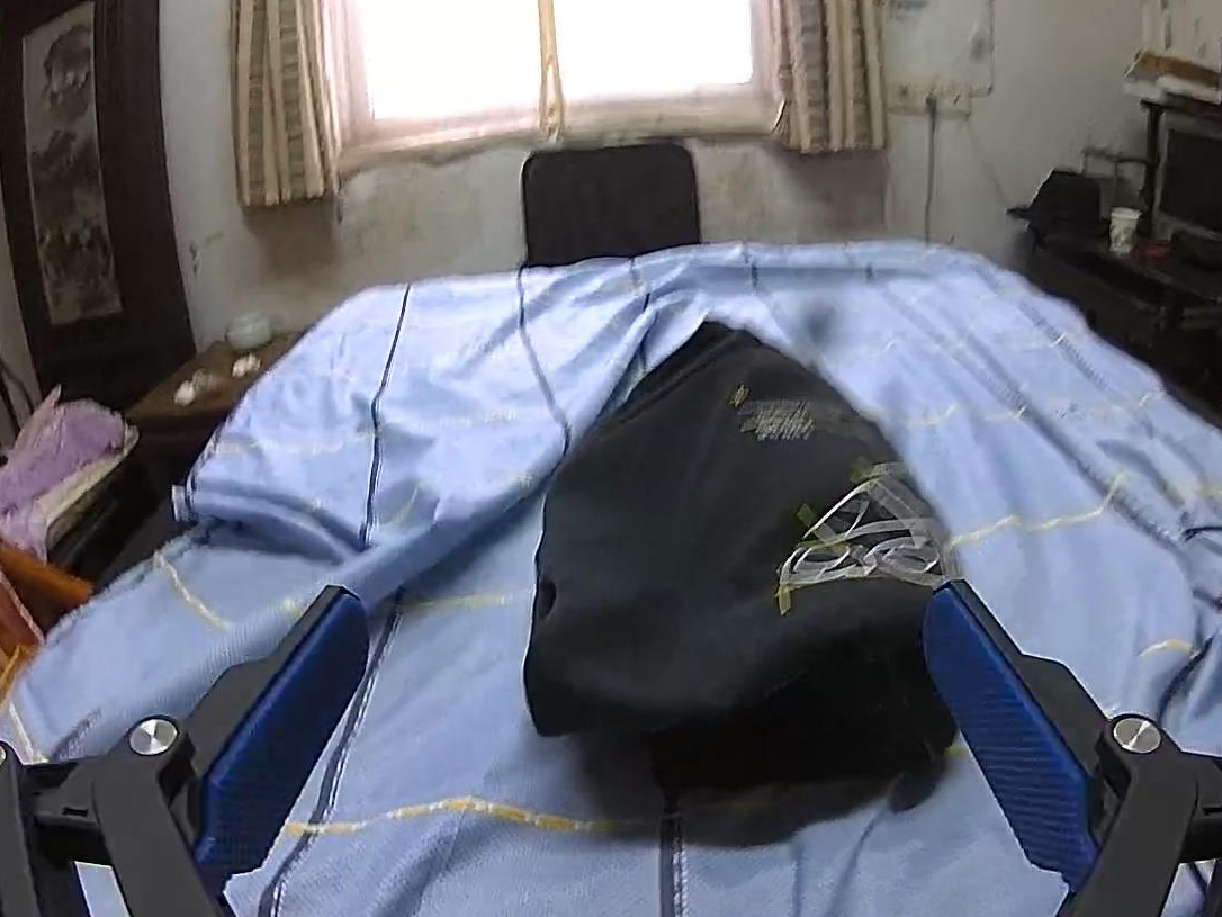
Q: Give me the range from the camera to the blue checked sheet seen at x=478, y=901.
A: Around 18.7 centimeters.
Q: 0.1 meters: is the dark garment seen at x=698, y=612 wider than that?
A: Yes.
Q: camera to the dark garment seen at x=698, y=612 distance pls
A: Around 22.4 centimeters.
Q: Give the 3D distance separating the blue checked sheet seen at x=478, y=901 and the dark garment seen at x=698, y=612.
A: Around 13.2 centimeters.
